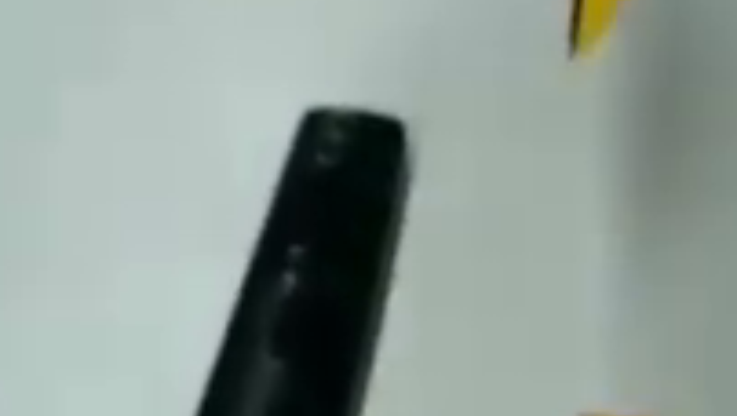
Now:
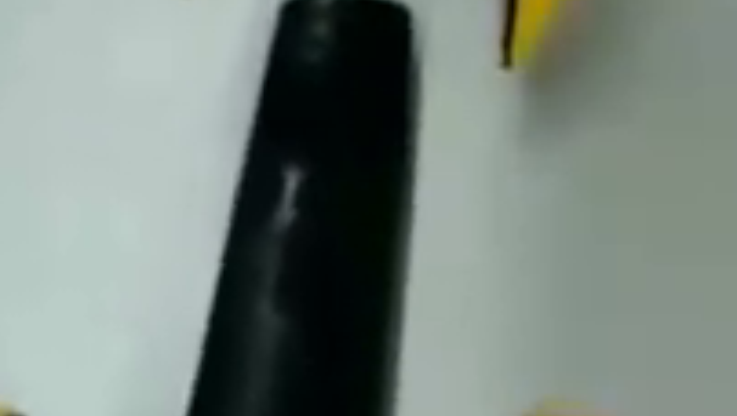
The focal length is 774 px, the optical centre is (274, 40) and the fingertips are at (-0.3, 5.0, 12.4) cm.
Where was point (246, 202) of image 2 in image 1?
[258, 268]
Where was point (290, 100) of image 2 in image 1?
[300, 191]
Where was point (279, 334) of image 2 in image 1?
[273, 369]
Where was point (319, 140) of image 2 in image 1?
[320, 223]
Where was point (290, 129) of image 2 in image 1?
[298, 214]
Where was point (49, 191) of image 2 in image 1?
[109, 246]
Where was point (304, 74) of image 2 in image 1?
[314, 172]
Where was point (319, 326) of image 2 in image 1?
[305, 362]
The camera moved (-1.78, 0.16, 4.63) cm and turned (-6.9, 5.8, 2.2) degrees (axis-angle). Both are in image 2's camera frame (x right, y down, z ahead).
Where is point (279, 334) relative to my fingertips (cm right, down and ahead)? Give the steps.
Same point in image 1: (273, 369)
Lens distortion: large, but it mostly cancels out here
With the camera's turn undone = (273, 369) rotated by (6.9, -5.8, -2.2) degrees = (206, 266)
Parallax in x = 206 - 279 = -73 px
Pixels from centre = 206 - 274 = -68 px
Depth = (focal length * move right - pixels from centre * move ahead) / parallax = (774 * (-1.78) - (-68) * 4.63) / (-73) = (-1377.72 - (-314.84)) / (-73) = -1062.88 / (-73) = 14.6 cm
Right of the camera ~ 0.1 cm
Down from the camera ~ 5.8 cm
Offset = (right, down, depth) - fingertips = (0.1, 5.8, 14.6) - (-0.3, 5.0, 12.4) = (0.4, 0.8, 2.2) cm
If I closed now, would that point be between the fingertips? no
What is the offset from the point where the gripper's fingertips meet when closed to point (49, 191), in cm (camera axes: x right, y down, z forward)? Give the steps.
Same point in image 1: (109, 246)
Lens distortion: too large to triangulate
Depth ~ 19.0 cm
Right of the camera ~ -5.8 cm
Down from the camera ~ 3.9 cm
Offset = (right, down, depth) - fingertips = (-5.8, 3.9, 19.0) - (-0.3, 5.0, 12.4) = (-5.5, -1.1, 6.6) cm
If I closed now, would that point be between the fingertips? no
